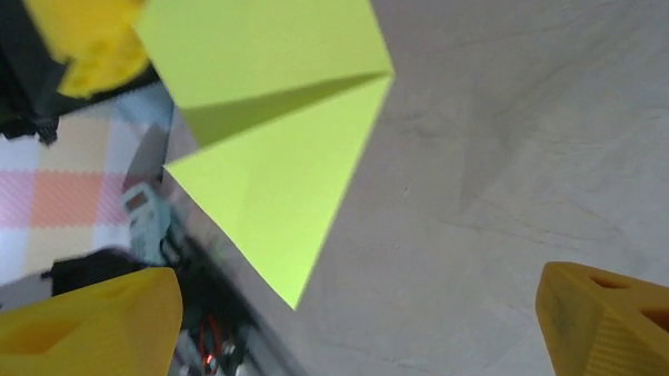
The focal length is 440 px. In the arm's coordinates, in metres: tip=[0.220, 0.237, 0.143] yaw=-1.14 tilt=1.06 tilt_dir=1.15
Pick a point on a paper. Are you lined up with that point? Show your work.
Paper: at (258, 29)
Spot straight below the gripper: (606, 264)
Gap right in the image ≈ -0.039 m
Gap up in the image ≈ 0.074 m
Image right, in the arm's axes = (cos(yaw), sin(yaw)) = (cos(-1.14), sin(-1.14)) = (0.418, -0.909)
Image up, in the arm's axes = (-sin(yaw), cos(yaw)) = (0.909, 0.418)
Move = gap right · image right + gap up · image up = -0.039 · (0.418, -0.909) + 0.074 · (0.909, 0.418) = (0.051, 0.066) m
New position = tip + move = (0.220, 0.237) + (0.051, 0.066) = (0.271, 0.303) m
Distance to move = √(0.051² + 0.066²) = 0.083 m
Lined up (within 0.02 m)? 0.083 ≥ 0.02, so no
